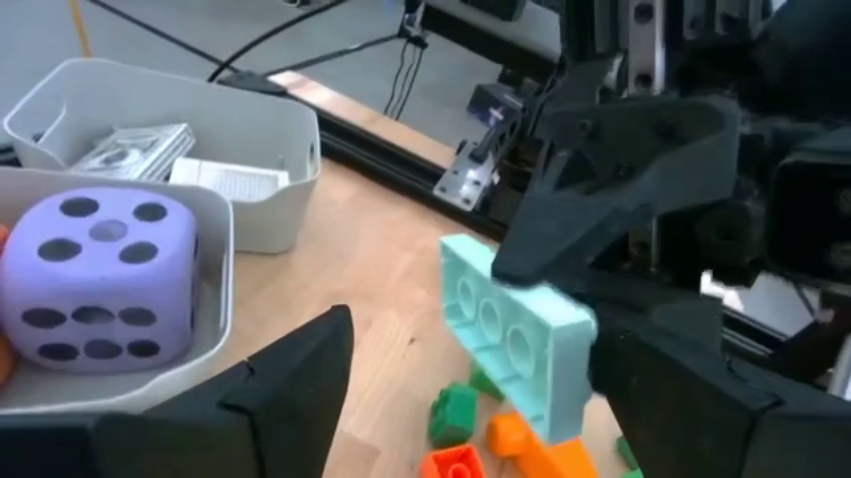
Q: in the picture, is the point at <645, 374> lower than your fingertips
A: yes
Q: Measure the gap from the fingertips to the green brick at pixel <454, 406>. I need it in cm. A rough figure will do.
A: approx. 19 cm
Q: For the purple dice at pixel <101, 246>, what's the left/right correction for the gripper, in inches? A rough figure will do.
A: left 7 in
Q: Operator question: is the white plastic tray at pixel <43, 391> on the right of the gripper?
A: no
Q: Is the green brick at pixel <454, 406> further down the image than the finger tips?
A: yes
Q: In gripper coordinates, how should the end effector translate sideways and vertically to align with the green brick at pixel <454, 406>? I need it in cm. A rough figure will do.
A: right 1 cm; down 14 cm
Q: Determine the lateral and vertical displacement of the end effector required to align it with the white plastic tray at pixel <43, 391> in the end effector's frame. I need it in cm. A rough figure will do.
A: left 22 cm; down 10 cm
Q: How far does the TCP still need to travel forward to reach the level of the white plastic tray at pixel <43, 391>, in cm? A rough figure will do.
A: approx. 9 cm
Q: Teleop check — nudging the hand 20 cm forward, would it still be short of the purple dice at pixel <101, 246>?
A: no
